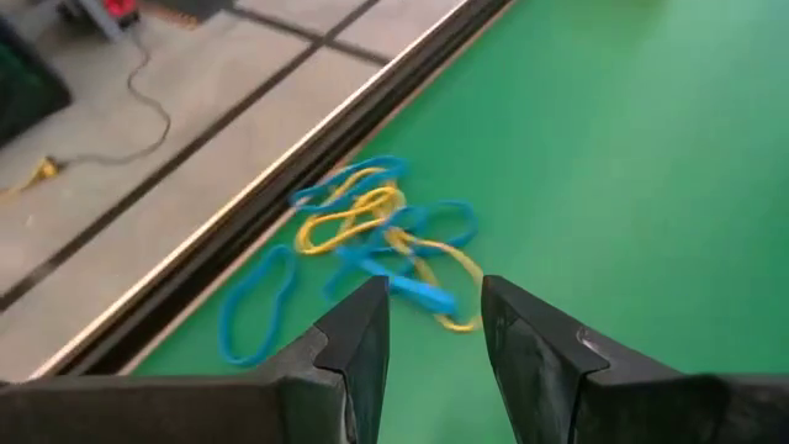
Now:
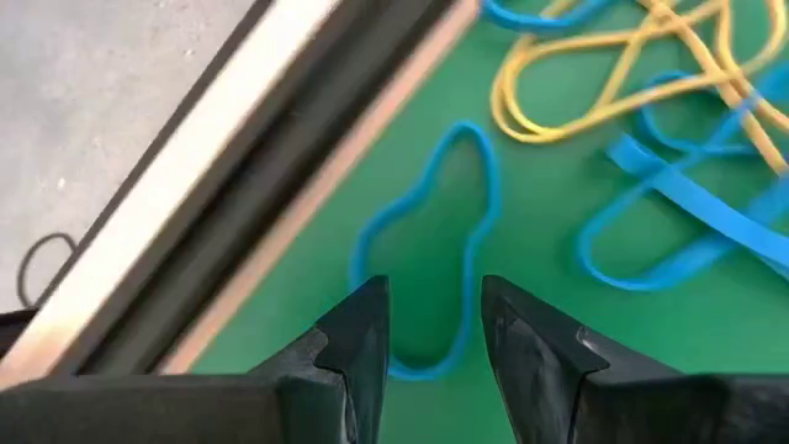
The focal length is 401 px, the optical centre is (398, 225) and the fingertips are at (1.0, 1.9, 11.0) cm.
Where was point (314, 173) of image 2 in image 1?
[209, 284]
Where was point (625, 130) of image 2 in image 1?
[343, 243]
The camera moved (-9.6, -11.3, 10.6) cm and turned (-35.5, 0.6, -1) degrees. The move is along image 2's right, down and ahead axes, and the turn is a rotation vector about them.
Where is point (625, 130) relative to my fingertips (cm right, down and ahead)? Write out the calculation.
Same point in image 1: (343, 243)
Lens distortion: small
Corrected for the turn = (343, 243) rotated by (35.5, -0.6, 1) degrees = (330, -36)
Disparity in x = 330 − 625 = -295 px
Pixels from centre = 330 − 398 = -68 px
Depth = (focal length × move right − pixels from centre × move ahead) ÷ disparity = (401 × (-9.6) − (-68) × 10.6) ÷ (-295) = (-3849.6 − (-720.8)) ÷ (-295) = -3128.8 ÷ (-295) = 10.6 cm
Right of the camera = (x − centre x) × depth ÷ focal length = (625 − 398) × 10.6 ÷ 401 = 6.0 cm
Down from the camera = (y − centre y) × depth ÷ focal length = (130 − 225) × 10.6 ÷ 401 = -2.5 cm
From the fingertips = (right, down, depth) − fingertips = (6.0, -2.5, 10.6) − (1.0, 1.9, 11.0) = (5.0, -4.4, -0.4) cm
Is that point where the fingertips would close? no
